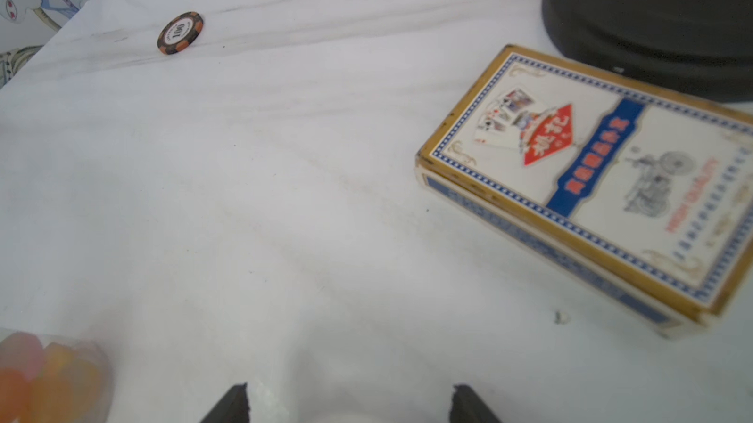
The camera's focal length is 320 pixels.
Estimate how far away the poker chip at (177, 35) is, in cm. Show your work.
Actual size ≈ 4.0 cm
Edge pixels: (160, 51), (200, 15)
Size in pixels = √((200 − 160)² + (51 − 15)²) = 54 px
Depth = focal length × actual size / size in pixels = 320 × 4.0 / 54 = 23.7 cm
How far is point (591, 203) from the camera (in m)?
0.094
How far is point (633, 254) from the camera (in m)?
0.086
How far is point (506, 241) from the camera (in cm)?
11.4
